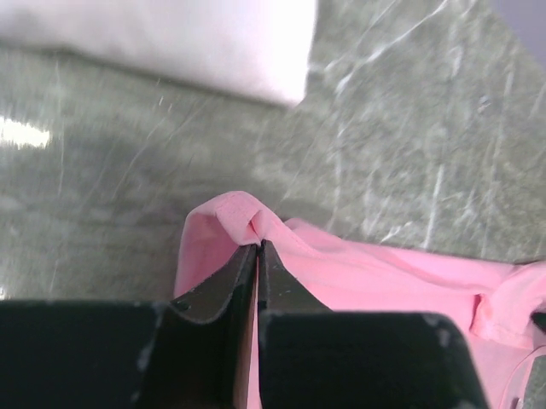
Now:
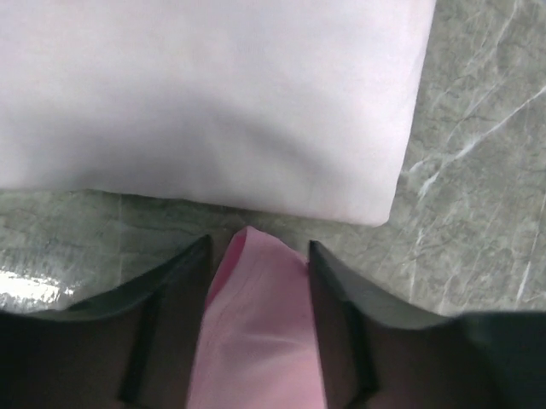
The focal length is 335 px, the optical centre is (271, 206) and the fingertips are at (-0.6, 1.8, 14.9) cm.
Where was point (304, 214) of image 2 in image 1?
[229, 86]
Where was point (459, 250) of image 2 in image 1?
[378, 147]
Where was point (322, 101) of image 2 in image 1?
out of view
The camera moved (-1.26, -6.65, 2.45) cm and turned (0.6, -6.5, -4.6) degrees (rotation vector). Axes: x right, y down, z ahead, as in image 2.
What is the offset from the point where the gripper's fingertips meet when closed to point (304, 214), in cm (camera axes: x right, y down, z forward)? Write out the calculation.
In image 1: (229, 86)
Lens distortion: small
With the camera's turn undone = (229, 86) rotated by (-0.6, 6.5, 4.6) degrees = (277, 89)
Disparity in y = 89 − 214 = -125 px
Pixels from centre = 89 − 206 = -117 px
Depth = (focal length × move down − pixels from centre × move ahead) / disparity = (335 × (-6.65) − (-117) × 2.45) / (-125) = (-2227.75 − (-286.65)) / (-125) = -1941.1 / (-125) = 15.5 cm
Right of the camera = (x − centre x) × depth / focal length = (304 − 271) × 15.5 / 335 = 1.5 cm
Down from the camera = (y − centre y) × depth / focal length = (214 − 206) × 15.5 / 335 = 0.4 cm
Offset = (right, down, depth) − fingertips = (1.5, 0.4, 15.5) − (-0.6, 1.8, 14.9) = (2.1, -1.4, 0.6) cm
Between the fingers? maybe
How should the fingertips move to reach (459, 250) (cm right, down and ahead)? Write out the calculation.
In image 1: (378, 147)
Lens distortion: small
With the camera's turn undone = (378, 147) rotated by (-0.6, 6.5, 4.6) degrees = (426, 159)
Disparity in y = 159 − 250 = -91 px
Pixels from centre = 159 − 206 = -47 px
Depth = (focal length × move down − pixels from centre × move ahead) / disparity = (335 × (-6.65) − (-47) × 2.45) / (-91) = (-2227.75 − (-115.15)) / (-91) = -2112.6 / (-91) = 23.2 cm
Right of the camera = (x − centre x) × depth / focal length = (459 − 271) × 23.2 / 335 = 13.0 cm
Down from the camera = (y − centre y) × depth / focal length = (250 − 206) × 23.2 / 335 = 3.0 cm
Offset = (right, down, depth) − fingertips = (13.0, 3.0, 23.2) − (-0.6, 1.8, 14.9) = (13.6, 1.2, 8.3) cm
Between the fingers? no
